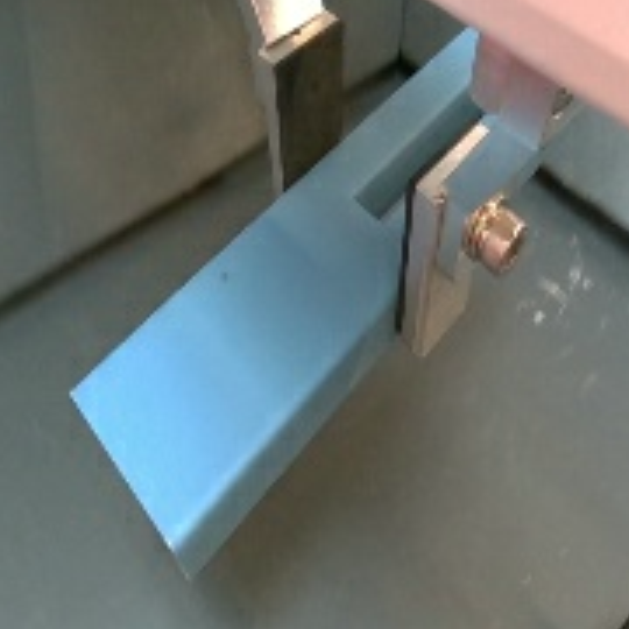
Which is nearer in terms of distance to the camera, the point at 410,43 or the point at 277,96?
the point at 277,96

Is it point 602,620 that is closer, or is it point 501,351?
point 602,620

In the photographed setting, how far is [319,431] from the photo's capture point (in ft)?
0.636

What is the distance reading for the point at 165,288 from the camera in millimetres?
226

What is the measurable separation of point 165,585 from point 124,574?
13 mm

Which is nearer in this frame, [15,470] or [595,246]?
[15,470]

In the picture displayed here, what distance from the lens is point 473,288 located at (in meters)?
0.233

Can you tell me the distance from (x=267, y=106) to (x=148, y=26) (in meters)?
0.125

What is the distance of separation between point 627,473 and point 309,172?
0.141 meters

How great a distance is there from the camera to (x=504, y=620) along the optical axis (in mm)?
161

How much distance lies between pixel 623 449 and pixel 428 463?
0.245 ft

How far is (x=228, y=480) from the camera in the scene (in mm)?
110

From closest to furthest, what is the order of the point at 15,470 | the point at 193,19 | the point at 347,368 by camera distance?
the point at 347,368 → the point at 15,470 → the point at 193,19

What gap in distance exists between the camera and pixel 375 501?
0.181 metres

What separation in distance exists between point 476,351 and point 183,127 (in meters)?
0.145

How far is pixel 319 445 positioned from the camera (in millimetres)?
191

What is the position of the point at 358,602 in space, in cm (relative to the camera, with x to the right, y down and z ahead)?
(1.4, 6.7, 16.3)

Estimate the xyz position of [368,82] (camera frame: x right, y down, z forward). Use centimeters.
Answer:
(3.0, -9.5, 30.1)

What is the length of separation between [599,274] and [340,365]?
0.171m

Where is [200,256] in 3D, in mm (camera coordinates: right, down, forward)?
(-48, -18, 235)

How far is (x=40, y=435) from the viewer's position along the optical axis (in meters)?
0.189

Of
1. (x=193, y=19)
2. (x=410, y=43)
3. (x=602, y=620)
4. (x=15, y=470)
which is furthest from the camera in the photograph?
(x=410, y=43)

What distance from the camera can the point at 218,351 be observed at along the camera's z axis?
0.124m
